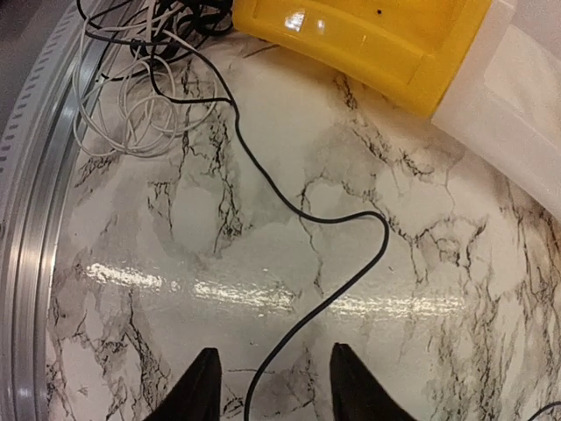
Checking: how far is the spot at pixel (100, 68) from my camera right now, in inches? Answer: 7.8
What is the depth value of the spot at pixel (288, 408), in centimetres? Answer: 12.1
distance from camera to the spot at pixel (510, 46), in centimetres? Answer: 8.6
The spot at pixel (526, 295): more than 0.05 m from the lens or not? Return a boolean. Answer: true
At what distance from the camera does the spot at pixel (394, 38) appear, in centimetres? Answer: 11.6
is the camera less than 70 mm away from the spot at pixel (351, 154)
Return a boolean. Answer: false
